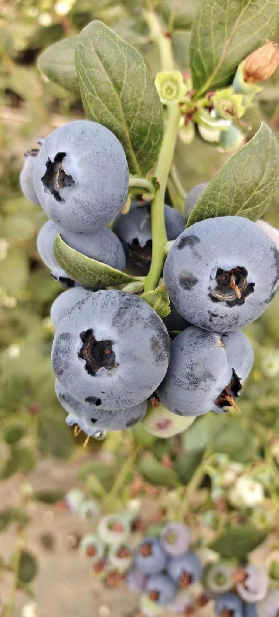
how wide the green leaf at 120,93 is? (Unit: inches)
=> 0.5 in
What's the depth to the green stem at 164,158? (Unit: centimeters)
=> 11.1 cm
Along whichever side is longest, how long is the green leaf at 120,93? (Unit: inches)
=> 1.0 in
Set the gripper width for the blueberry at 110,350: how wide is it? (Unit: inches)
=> 0.6 in
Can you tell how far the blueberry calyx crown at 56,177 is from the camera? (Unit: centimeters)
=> 8.9 cm
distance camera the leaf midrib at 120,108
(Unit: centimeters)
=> 9.8 cm
